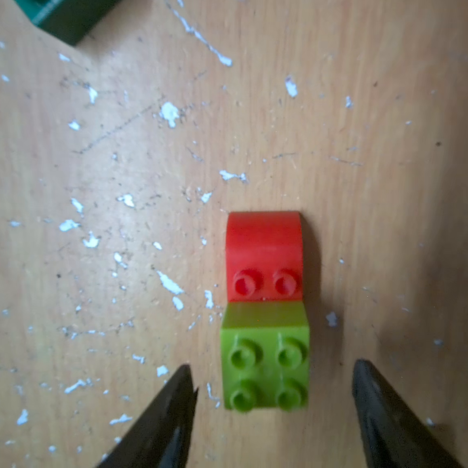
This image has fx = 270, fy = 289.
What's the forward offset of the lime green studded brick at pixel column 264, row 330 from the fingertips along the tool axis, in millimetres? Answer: 6 millimetres
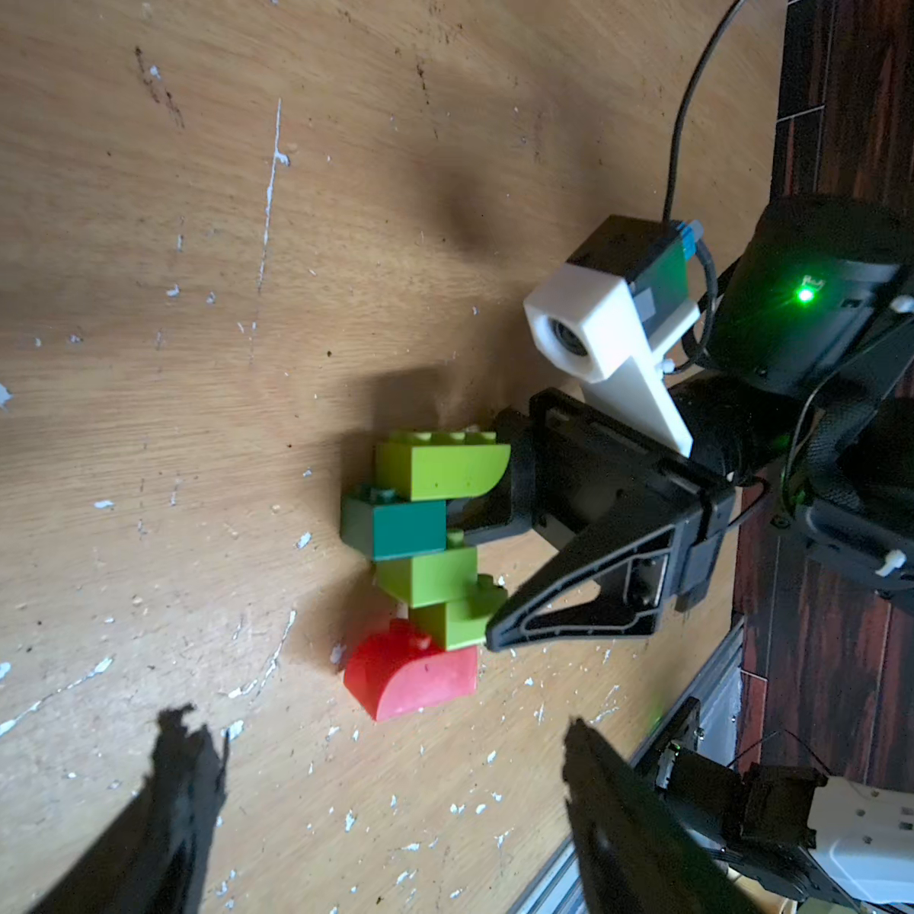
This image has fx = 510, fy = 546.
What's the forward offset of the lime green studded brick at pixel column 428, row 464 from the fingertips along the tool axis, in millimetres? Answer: 123 millimetres
